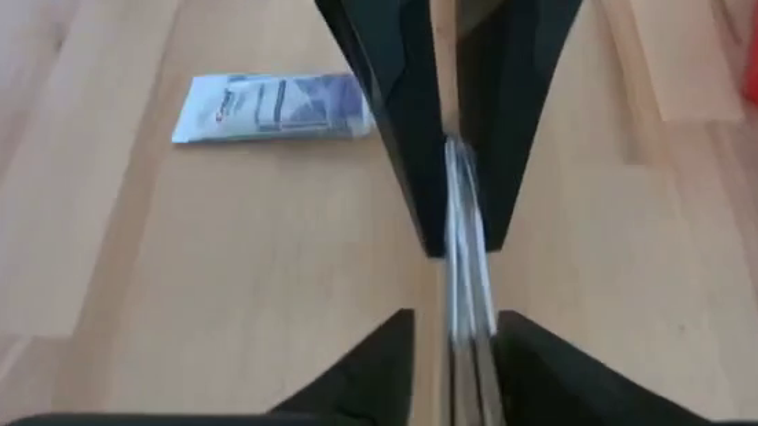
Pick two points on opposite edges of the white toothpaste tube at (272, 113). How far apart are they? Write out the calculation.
Real span ≈ 2.6 cm
Opposite edges: (271, 76), (273, 138)
Span in the image = √((273 − 271)² + (138 − 76)²) = 62 px
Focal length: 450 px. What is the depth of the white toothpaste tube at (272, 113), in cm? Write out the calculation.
Distance = focal length × real span ÷ span in the image = 450 × 2.6 ÷ 62 = 18.9 cm
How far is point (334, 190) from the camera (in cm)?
18.1
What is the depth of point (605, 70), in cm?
21.4
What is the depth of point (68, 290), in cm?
15.9
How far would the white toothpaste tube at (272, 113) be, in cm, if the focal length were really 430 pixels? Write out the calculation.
Distance = focal length × real span ÷ span in the image = 430 × 2.6 ÷ 62 = 18.0 cm
